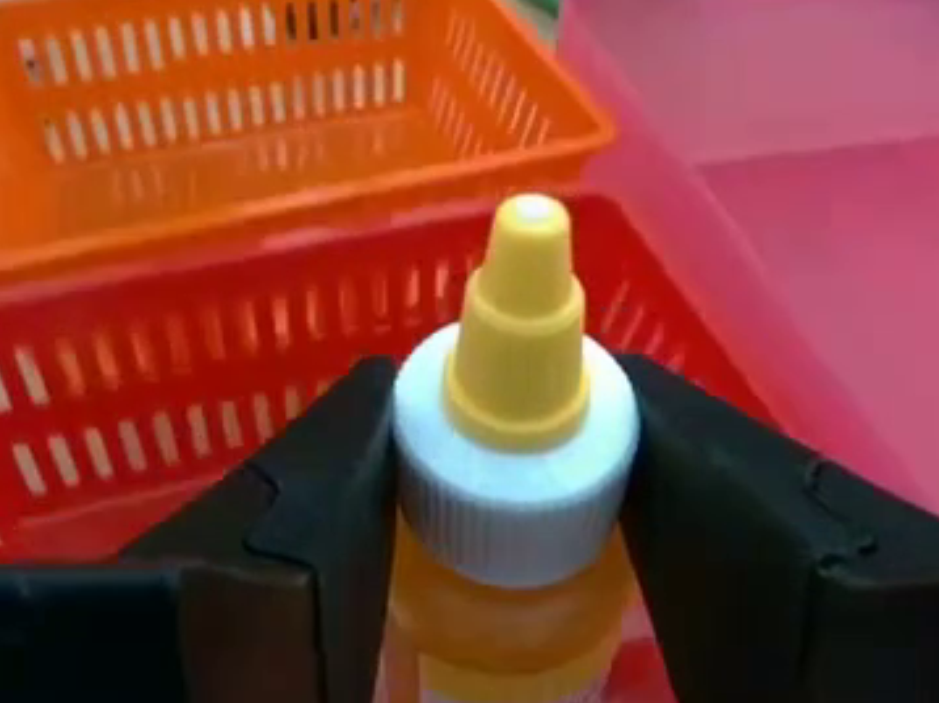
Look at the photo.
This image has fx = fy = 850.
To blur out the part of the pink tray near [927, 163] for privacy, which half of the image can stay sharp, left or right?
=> Left
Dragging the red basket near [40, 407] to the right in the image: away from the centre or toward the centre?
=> Toward the centre
